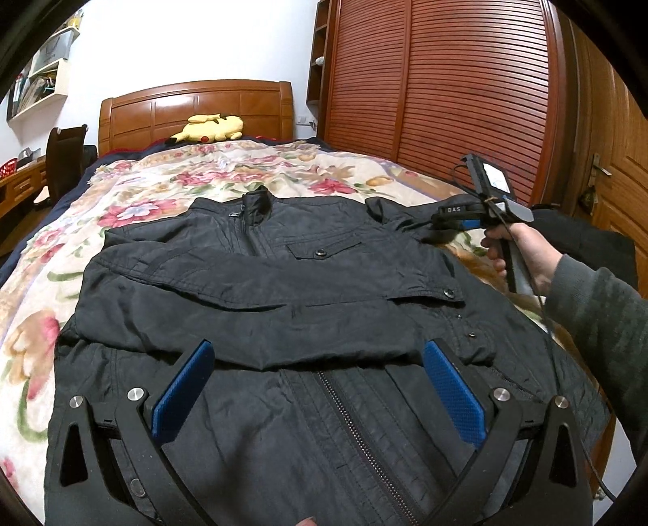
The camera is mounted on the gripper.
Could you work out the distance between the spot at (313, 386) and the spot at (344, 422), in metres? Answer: 0.037
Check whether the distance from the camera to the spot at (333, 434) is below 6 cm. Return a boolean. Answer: False
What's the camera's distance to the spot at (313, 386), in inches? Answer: 6.8
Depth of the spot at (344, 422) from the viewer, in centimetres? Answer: 14.6
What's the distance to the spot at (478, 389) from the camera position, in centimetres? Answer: 6.8
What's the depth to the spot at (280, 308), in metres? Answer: 0.238
